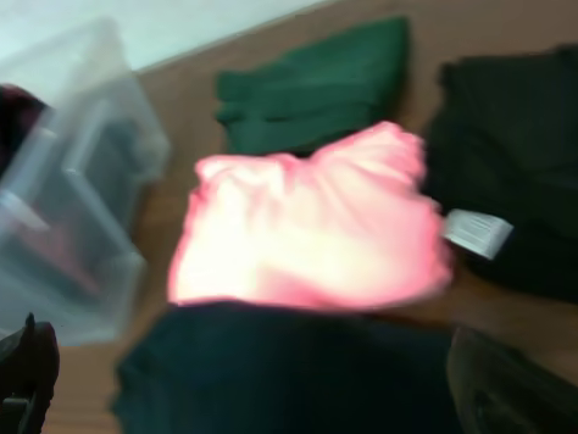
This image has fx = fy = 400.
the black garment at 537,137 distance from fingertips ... 21.0 cm
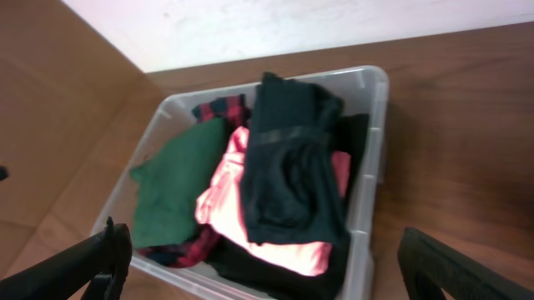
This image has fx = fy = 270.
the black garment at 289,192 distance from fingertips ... 14.7 cm
